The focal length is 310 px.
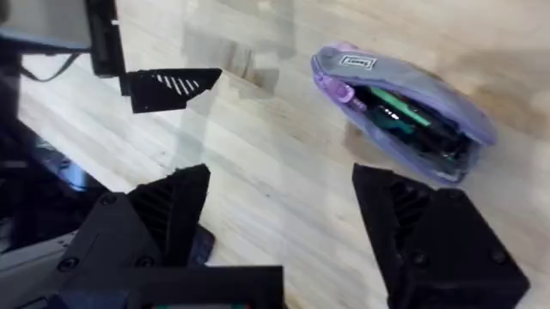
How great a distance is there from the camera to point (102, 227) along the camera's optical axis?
12.5cm

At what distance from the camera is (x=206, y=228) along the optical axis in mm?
589

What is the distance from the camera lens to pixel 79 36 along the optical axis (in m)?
0.257

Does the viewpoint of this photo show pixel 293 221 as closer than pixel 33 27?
No

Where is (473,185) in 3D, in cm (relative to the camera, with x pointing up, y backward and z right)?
(-4.3, -38.1, 23.6)

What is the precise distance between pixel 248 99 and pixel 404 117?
0.238 m

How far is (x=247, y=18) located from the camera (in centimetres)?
47.6

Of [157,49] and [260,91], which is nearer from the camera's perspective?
[260,91]

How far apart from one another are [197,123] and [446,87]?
392 mm

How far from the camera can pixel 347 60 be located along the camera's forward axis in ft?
1.217

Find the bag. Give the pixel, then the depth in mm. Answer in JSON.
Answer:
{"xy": [404, 108], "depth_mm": 364}

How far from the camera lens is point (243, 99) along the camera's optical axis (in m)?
0.504

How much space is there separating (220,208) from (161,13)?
14.08 inches

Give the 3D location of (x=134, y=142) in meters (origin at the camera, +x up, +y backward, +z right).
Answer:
(0.015, -0.634, -0.291)

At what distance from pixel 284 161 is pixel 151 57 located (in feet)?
1.040

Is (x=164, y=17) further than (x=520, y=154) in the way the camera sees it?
Yes

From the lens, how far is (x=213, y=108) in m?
0.533

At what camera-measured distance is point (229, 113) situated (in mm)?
521
